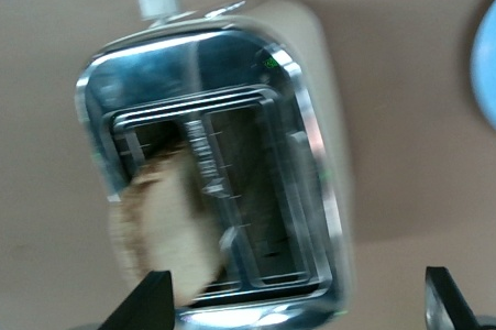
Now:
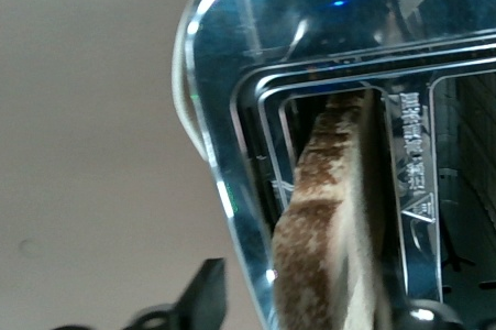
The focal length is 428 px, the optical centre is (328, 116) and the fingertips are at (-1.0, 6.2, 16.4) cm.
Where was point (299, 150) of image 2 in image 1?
[148, 156]
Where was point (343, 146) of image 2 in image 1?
[174, 153]
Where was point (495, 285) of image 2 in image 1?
[286, 237]
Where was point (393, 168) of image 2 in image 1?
[197, 164]
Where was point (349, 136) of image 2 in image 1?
[182, 148]
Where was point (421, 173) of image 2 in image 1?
[213, 166]
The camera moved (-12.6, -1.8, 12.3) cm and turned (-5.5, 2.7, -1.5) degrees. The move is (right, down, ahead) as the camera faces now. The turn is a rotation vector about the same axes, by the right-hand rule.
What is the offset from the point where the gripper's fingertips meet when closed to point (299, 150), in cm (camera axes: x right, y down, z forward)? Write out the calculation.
Match in image 1: (148, 156)
Lens distortion: small
With the camera's turn undone = (148, 156) rotated by (5.5, -2.7, 1.5) degrees = (124, 110)
Disparity in x = 124 - 299 = -175 px
Pixels from centre = 124 - 328 = -204 px
Depth = (focal length * move right - pixels from centre * move ahead) / disparity = (428 * (-12.6) - (-204) * 12.3) / (-175) = (-5392.8 - (-2509.2)) / (-175) = -2883.6 / (-175) = 16.5 cm
Right of the camera = (x - centre x) * depth / focal length = (299 - 328) * 16.5 / 428 = -1.1 cm
Down from the camera = (y - centre y) * depth / focal length = (150 - 116) * 16.5 / 428 = 1.3 cm
From the fingertips = (right, down, depth) - fingertips = (-1.1, 1.3, 16.5) - (-1.0, 6.2, 16.4) = (-0.1, -4.9, 0.1) cm
Between the fingers? no
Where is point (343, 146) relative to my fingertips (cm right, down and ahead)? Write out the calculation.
Match in image 1: (174, 153)
Lens distortion: small
With the camera's turn undone = (174, 153) rotated by (5.5, -2.7, 1.5) degrees = (151, 108)
Disparity in x = 151 - 343 = -192 px
Pixels from centre = 151 - 328 = -177 px
Depth = (focal length * move right - pixels from centre * move ahead) / disparity = (428 * (-12.6) - (-177) * 12.3) / (-192) = (-5392.8 - (-2177.1)) / (-192) = -3215.7 / (-192) = 16.7 cm
Right of the camera = (x - centre x) * depth / focal length = (343 - 328) * 16.7 / 428 = 0.6 cm
Down from the camera = (y - centre y) * depth / focal length = (146 - 116) * 16.7 / 428 = 1.2 cm
From the fingertips = (right, down, depth) - fingertips = (0.6, 1.2, 16.7) - (-1.0, 6.2, 16.4) = (1.6, -5.0, 0.3) cm
Between the fingers? no
